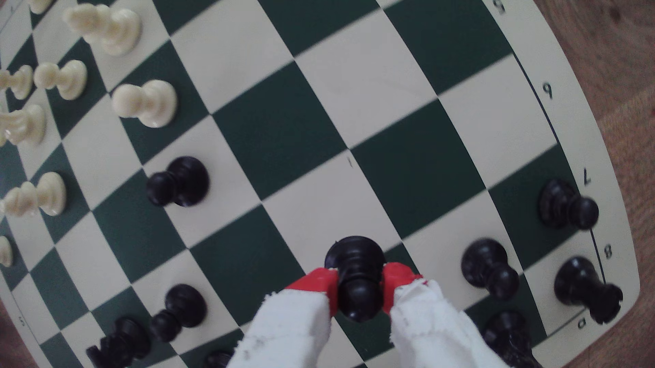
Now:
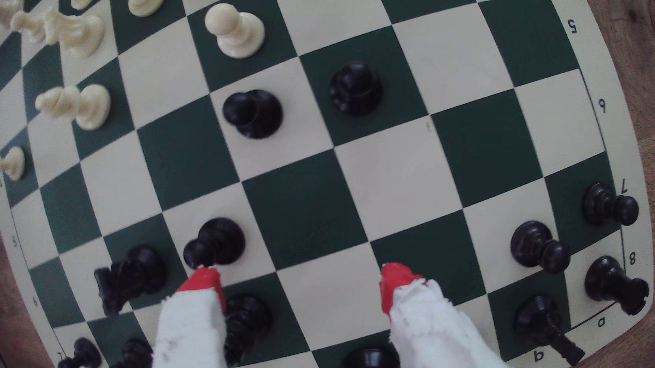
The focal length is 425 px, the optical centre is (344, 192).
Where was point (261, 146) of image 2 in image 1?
[197, 211]
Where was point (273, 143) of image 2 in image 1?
[207, 207]
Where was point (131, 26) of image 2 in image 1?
[66, 110]
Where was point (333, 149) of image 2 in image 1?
[261, 204]
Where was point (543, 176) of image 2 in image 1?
[487, 188]
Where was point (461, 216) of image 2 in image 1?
[402, 248]
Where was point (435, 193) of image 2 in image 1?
[370, 227]
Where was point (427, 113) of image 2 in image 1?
[346, 148]
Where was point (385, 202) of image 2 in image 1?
[321, 245]
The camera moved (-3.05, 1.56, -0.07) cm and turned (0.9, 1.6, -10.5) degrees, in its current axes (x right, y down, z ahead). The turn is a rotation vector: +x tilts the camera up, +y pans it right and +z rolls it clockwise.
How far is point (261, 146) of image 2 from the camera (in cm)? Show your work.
In image 1: (197, 211)
Lens distortion: too large to triangulate
Estimated depth ≈ 15.0 cm
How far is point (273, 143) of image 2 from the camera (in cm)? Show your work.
In image 1: (207, 207)
Lens distortion: too large to triangulate
Estimated depth ≈ 15.0 cm
